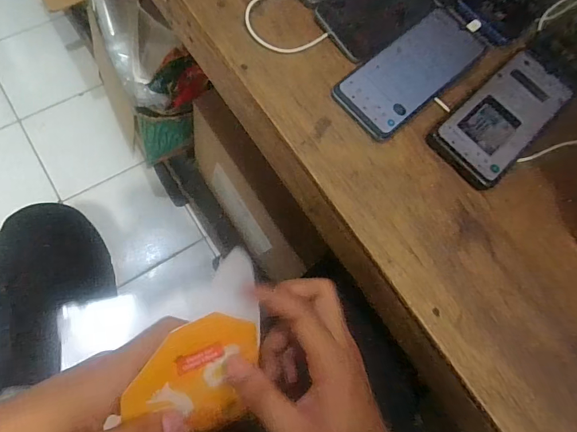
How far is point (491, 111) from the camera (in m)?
0.395
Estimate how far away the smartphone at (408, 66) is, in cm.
40.5
